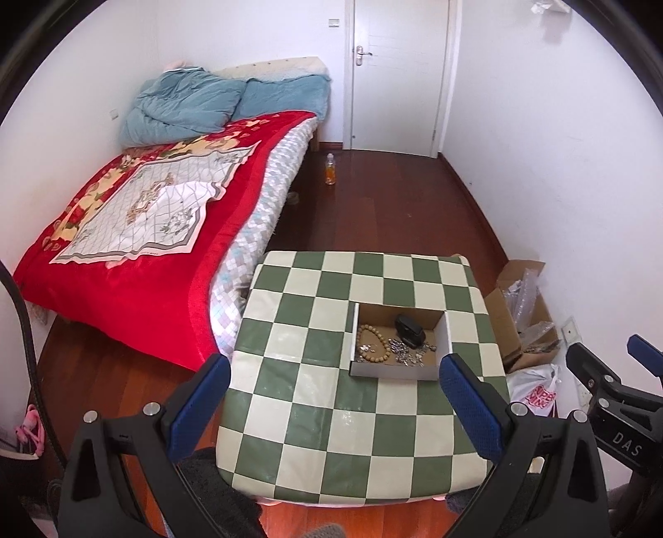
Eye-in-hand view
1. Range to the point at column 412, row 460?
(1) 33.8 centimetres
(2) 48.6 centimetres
1
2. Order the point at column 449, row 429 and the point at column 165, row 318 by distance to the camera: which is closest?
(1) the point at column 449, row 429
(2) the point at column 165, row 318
1
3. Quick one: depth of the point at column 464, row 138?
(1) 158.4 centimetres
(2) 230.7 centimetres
1
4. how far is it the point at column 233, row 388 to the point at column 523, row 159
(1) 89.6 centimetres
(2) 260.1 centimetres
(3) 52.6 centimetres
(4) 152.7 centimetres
4
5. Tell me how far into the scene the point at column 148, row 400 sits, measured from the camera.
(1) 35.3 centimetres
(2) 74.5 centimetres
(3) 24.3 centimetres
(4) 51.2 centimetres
2
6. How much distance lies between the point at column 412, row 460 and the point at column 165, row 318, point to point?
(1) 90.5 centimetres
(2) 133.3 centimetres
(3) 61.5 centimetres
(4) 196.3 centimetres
3
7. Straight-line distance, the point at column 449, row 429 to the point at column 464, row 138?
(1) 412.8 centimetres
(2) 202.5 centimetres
2
